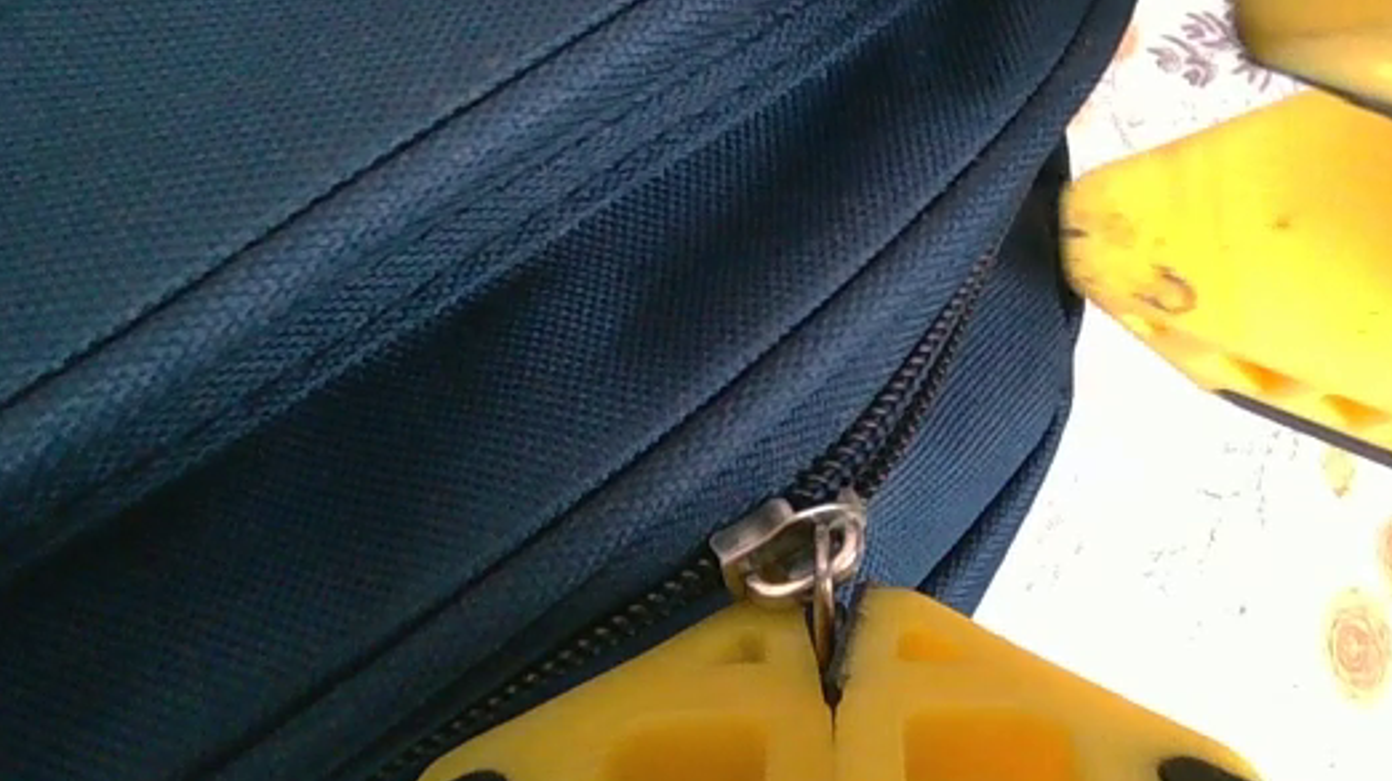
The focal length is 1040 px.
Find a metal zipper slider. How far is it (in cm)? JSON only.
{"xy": [782, 553], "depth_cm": 8.7}
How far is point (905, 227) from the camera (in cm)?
9.6
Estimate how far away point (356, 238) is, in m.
0.073
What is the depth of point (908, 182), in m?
0.096
